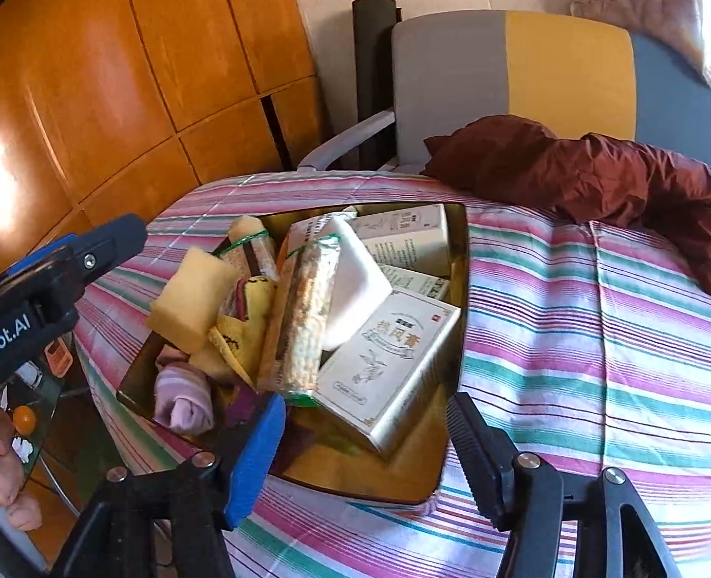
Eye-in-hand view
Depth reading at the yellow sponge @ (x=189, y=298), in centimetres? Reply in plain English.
The yellow sponge @ (x=189, y=298) lies at roughly 22.8 cm from the camera.
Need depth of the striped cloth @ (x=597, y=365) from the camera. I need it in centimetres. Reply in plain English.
Measured from the camera, the striped cloth @ (x=597, y=365) is 18.8 cm away.
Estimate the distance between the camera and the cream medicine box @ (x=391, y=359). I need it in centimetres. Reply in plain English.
The image puts the cream medicine box @ (x=391, y=359) at a depth of 17.5 cm.
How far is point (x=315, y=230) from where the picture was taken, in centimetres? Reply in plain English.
From where the picture was taken, point (x=315, y=230) is about 29.3 cm away.
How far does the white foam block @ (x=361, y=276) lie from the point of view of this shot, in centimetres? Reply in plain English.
From the lens, the white foam block @ (x=361, y=276) is about 18.7 cm away.
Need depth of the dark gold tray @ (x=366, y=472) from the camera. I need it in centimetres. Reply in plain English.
From where the picture was taken, the dark gold tray @ (x=366, y=472) is about 18.3 cm away.
